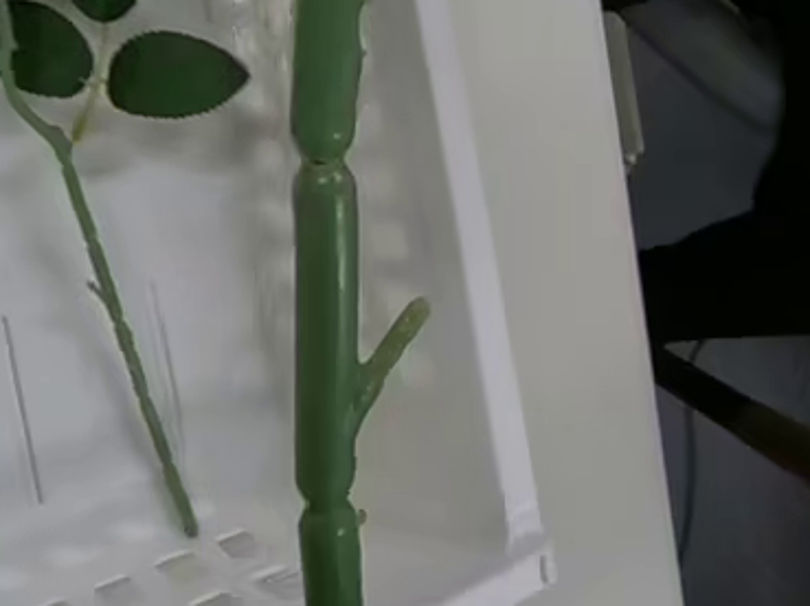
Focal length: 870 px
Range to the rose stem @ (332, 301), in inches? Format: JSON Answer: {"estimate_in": 3.4}
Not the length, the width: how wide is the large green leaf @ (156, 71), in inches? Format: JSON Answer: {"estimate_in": 1.2}
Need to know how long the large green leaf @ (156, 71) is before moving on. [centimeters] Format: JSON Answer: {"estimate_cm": 5.2}
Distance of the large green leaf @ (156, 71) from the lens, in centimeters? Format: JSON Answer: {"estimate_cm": 31.7}
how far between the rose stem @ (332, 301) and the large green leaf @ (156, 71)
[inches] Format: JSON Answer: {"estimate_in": 9.7}
